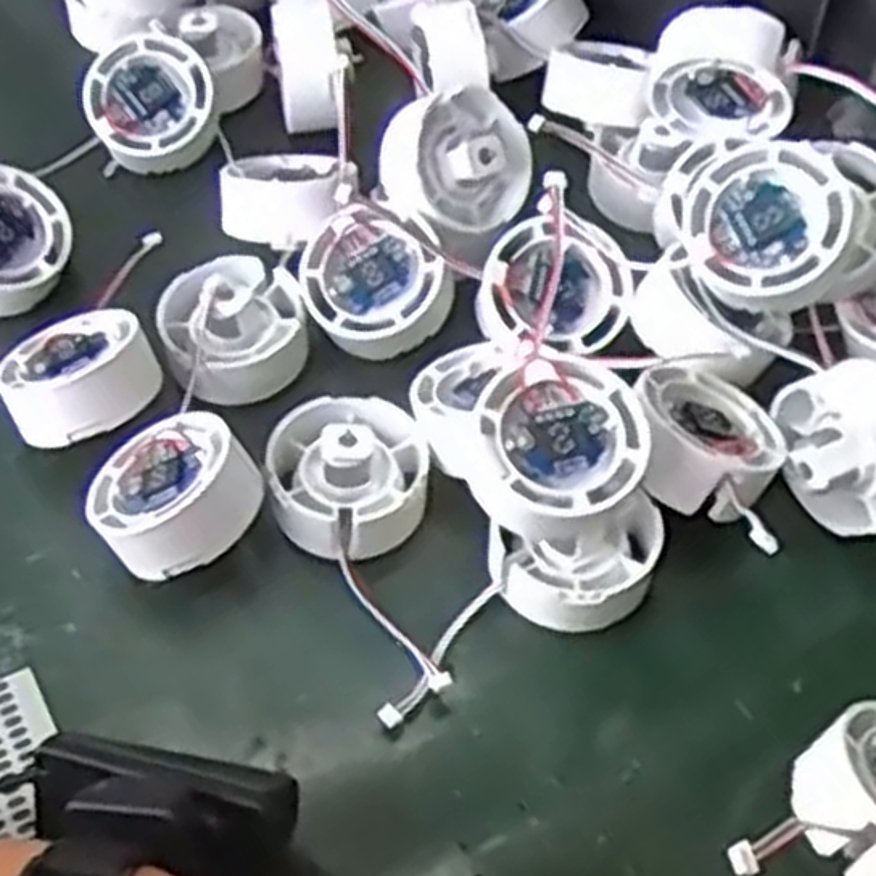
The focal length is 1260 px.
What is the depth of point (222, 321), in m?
0.463
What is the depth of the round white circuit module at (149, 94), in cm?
55.0
